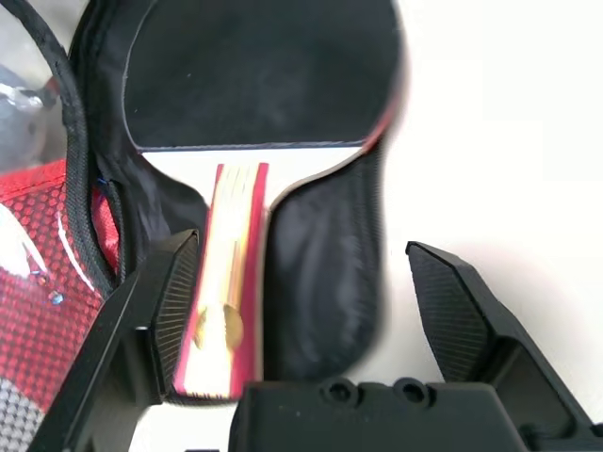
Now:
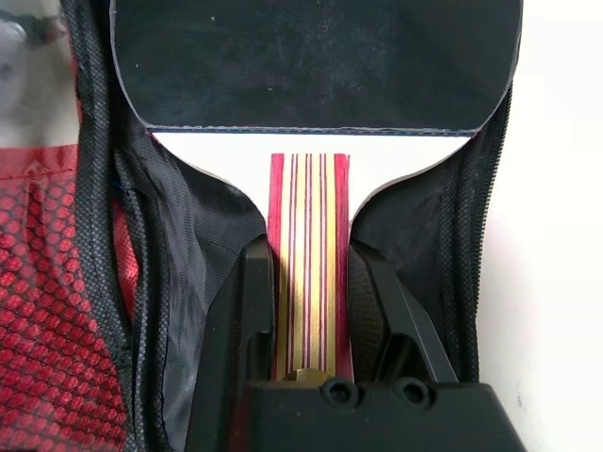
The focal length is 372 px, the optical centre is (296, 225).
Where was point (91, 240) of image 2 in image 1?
[84, 220]
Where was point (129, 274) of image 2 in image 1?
[112, 242]
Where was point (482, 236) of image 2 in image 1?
[382, 180]
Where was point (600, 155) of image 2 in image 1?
[469, 101]
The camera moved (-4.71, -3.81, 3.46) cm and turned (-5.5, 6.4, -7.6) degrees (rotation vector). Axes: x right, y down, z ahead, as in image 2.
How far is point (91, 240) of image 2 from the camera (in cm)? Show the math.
Same point in image 1: (84, 220)
Lens distortion: small
Corrected for the turn = (84, 220) rotated by (5.5, -6.4, 7.6) degrees = (28, 149)
Shift in y = 149 − 240 = -91 px
Pixels from centre = 149 − 225 = -76 px
Depth = (focal length × move down − pixels from centre × move ahead) ÷ shift = (372 × (-3.81) − (-76) × 3.46) ÷ (-91) = (-1417.32 − (-262.96)) ÷ (-91) = -1154.36 ÷ (-91) = 12.7 cm
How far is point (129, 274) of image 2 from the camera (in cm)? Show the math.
Same point in image 1: (112, 242)
Lens distortion: small
Corrected for the turn = (112, 242) rotated by (5.5, -6.4, 7.6) degrees = (58, 177)
Shift in y = 177 − 274 = -97 px
Pixels from centre = 177 − 225 = -48 px
Depth = (focal length × move down − pixels from centre × move ahead) ÷ shift = (372 × (-3.81) − (-48) × 3.46) ÷ (-97) = (-1417.32 − (-166.08)) ÷ (-97) = -1251.24 ÷ (-97) = 12.9 cm
